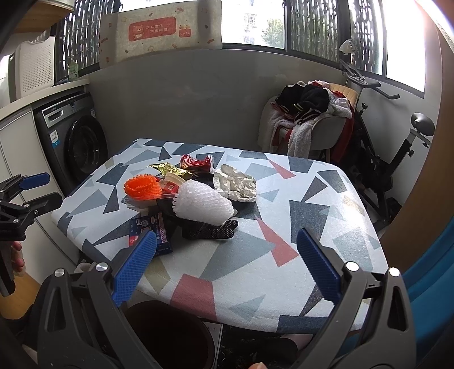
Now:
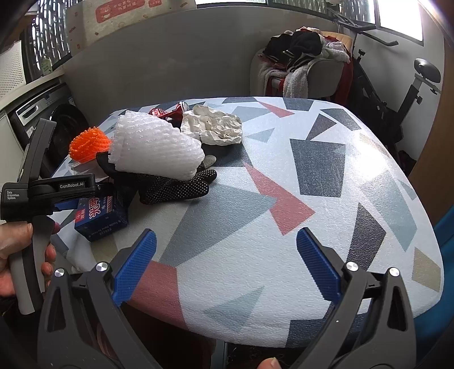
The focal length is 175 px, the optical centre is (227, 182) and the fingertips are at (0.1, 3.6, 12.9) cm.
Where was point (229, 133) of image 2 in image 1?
[247, 193]
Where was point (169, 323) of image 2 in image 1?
[201, 316]
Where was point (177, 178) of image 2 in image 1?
[213, 224]
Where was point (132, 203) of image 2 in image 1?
[174, 235]
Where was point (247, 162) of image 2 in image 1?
[258, 216]
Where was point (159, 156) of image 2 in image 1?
[209, 212]
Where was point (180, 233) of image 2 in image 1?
[214, 261]
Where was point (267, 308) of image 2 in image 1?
[266, 307]
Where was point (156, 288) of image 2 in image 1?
[198, 294]
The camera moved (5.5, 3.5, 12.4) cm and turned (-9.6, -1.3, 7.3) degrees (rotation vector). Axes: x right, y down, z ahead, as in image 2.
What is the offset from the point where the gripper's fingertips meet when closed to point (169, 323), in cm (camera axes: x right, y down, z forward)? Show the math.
In image 1: (201, 316)
Lens distortion: too large to triangulate
Depth by eye ≈ 13.3 cm
Right of the camera ≈ -6.1 cm
Down from the camera ≈ 15.1 cm
From the fingertips = (right, down, depth) - fingertips = (-6.1, 15.1, 13.3) - (0.1, 3.6, 12.9) = (-6.2, 11.5, 0.4) cm
Between the fingers? no
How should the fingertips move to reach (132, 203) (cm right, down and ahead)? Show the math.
In image 1: (174, 235)
Lens distortion: too large to triangulate
Depth by eye ≈ 24.4 cm
Right of the camera ≈ -14.8 cm
Down from the camera ≈ 3.4 cm
From the fingertips = (right, down, depth) - fingertips = (-14.8, 3.4, 24.4) - (0.1, 3.6, 12.9) = (-14.9, -0.2, 11.5) cm
Between the fingers? no
